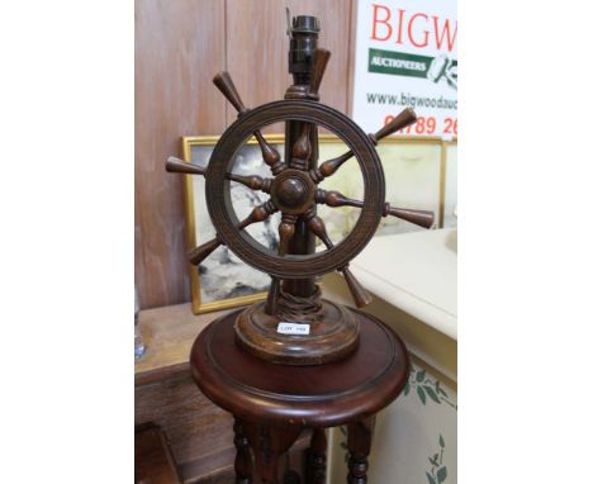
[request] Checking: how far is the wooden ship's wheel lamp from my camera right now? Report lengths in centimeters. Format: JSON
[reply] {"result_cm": 88.3}
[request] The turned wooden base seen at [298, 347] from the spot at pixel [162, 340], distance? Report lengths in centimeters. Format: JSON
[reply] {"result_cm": 37.3}
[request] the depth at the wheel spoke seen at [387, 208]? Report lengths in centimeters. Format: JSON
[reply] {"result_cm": 88.1}
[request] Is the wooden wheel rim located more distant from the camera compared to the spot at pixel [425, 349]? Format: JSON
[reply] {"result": false}
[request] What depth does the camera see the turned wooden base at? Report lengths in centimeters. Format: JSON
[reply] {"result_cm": 89.3}
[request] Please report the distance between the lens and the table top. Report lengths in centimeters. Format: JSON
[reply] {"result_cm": 85.6}
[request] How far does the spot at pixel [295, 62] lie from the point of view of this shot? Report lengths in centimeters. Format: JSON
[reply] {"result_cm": 89.3}
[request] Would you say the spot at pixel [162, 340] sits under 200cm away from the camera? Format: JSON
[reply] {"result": true}
